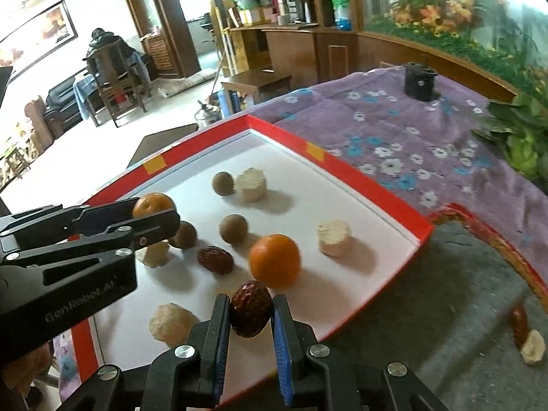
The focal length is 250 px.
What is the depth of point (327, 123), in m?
0.31
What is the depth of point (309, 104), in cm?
35.0
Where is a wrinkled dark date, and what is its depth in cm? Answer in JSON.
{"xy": [251, 305], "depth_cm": 11.1}
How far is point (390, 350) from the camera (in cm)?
13.5
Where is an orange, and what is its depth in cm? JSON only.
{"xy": [274, 258], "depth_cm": 15.6}
